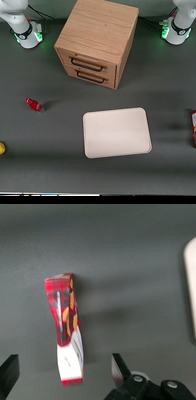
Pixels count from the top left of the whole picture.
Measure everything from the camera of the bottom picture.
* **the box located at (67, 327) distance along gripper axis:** 0.107 metres
